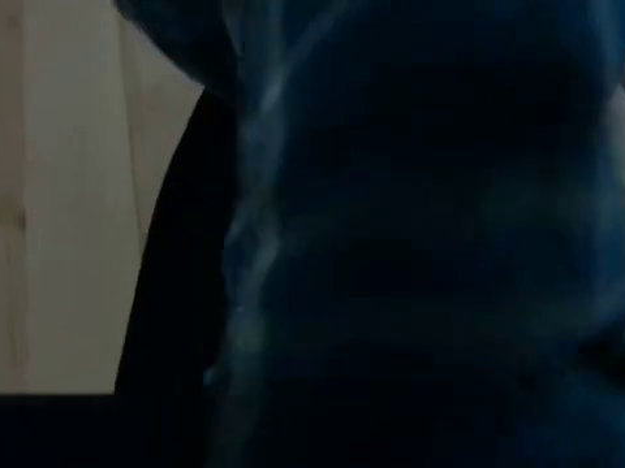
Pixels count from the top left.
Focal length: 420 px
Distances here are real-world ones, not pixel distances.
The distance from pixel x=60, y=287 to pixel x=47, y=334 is 20 mm.
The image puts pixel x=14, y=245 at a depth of 194 mm.
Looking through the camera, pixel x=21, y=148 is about 210 mm away.
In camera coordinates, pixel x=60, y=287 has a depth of 190 mm.
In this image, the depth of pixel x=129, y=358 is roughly 181 mm.
